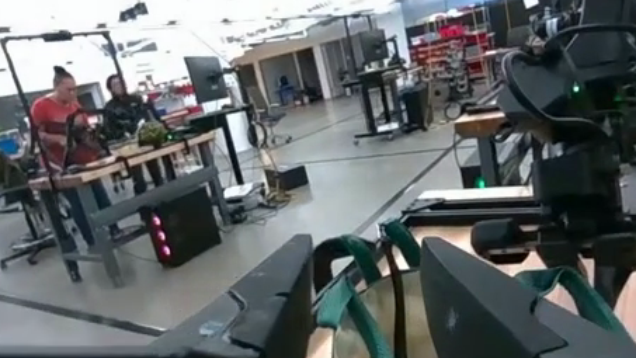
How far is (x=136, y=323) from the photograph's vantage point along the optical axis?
2.75 metres

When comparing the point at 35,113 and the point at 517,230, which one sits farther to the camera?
the point at 35,113

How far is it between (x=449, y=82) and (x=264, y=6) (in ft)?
7.84

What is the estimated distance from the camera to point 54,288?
366.8 centimetres

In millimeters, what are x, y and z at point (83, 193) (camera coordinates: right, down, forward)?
(-1795, 109, 3511)

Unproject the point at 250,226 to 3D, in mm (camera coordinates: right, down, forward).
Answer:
(-599, 427, 4070)

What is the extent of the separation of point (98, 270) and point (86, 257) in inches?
11.32

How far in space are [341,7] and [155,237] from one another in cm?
359.6

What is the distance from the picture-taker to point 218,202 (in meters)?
4.16

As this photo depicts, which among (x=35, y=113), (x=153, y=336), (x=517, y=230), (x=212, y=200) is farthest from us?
(x=212, y=200)

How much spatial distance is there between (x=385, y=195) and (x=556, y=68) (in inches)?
140.26

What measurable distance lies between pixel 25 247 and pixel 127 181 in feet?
5.95

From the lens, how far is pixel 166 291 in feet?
10.26

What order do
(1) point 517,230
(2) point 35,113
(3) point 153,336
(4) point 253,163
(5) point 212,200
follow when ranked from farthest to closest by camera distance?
1. (4) point 253,163
2. (5) point 212,200
3. (2) point 35,113
4. (3) point 153,336
5. (1) point 517,230

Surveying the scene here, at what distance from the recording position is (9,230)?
5052 mm

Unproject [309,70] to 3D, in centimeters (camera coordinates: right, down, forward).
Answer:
(-10.3, -135.3, 572.8)

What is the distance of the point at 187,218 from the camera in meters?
3.71

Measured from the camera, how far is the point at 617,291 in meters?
0.36

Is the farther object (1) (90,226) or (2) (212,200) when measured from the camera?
(2) (212,200)

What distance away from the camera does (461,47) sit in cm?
535.3

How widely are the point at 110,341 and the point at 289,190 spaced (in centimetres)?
253.8

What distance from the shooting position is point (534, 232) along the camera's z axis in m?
0.41

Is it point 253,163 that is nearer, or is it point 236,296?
point 236,296
